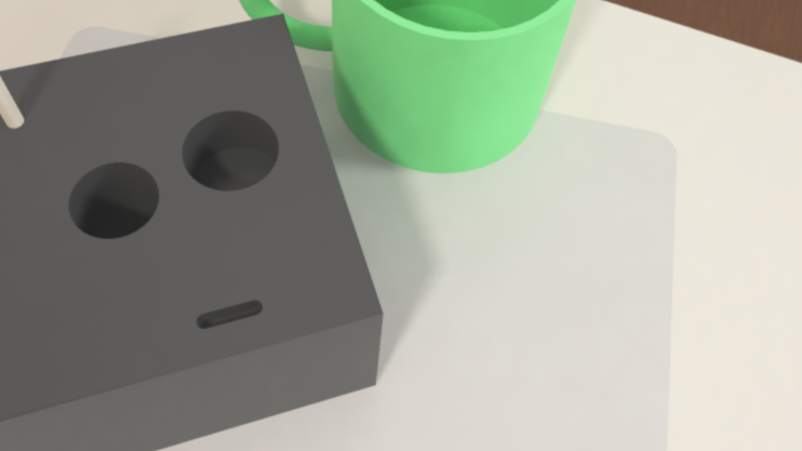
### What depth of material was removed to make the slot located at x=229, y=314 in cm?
0.6 cm

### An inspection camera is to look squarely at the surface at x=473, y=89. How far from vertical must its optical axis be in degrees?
90°

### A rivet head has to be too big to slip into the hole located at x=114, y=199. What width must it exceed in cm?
2.5 cm

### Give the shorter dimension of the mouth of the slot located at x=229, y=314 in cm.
0.4 cm

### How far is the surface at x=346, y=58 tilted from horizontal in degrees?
90°

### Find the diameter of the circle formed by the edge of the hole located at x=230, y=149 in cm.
2.8 cm

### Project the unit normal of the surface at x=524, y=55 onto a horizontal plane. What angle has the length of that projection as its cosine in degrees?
0°

